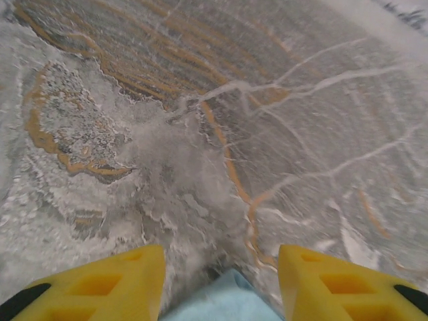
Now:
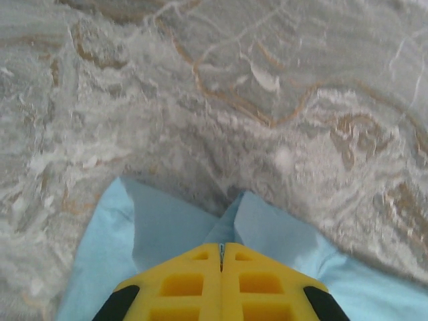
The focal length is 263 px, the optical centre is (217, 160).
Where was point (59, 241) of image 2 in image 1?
out of view
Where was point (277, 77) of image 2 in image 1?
[378, 251]
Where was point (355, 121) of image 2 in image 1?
out of view
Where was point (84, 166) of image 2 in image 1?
out of view
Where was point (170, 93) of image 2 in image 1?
[196, 249]
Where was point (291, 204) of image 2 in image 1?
out of view
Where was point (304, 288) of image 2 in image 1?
on the gripper
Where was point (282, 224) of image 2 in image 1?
out of view
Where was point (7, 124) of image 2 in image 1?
out of view
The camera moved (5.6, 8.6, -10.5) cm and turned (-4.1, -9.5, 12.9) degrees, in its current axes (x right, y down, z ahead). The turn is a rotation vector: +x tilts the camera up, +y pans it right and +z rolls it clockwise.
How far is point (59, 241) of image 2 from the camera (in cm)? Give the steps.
Match in image 1: out of view, so can't triangulate
Depth ≈ 22.2 cm
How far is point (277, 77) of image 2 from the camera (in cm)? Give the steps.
Match in image 1: (378, 251)
Lens distortion: small
With the camera's turn undone = (378, 251) rotated by (4.1, 9.5, -12.9) degrees = (458, 194)
Shift in x = 458 - 277 = 181 px
Pixels from centre = 458 - 217 = 241 px
Depth = (focal length · move right - pixels from centre · move ahead) / shift = (263 · 5.6 - 241 · (-10.5)) / 181 = (1472.8 - (-2530.5)) / 181 = 4003.3 / 181 = 22.1 cm
